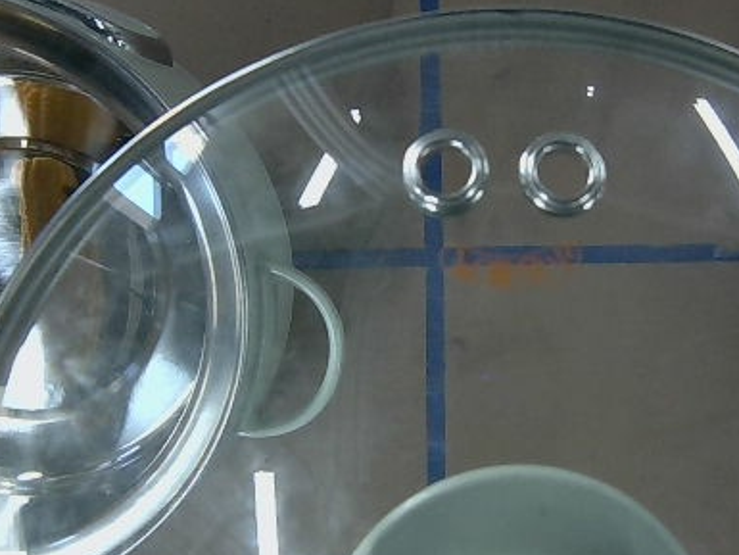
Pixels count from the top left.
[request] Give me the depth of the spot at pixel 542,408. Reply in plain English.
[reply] Roughly 47.3 cm.
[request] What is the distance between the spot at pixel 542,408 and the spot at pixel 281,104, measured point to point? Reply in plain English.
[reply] I'd say 31.5 cm.
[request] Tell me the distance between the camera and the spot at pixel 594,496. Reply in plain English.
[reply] Roughly 15.0 cm from the viewpoint.
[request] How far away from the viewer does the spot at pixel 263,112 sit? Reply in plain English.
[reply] Roughly 20.0 cm.
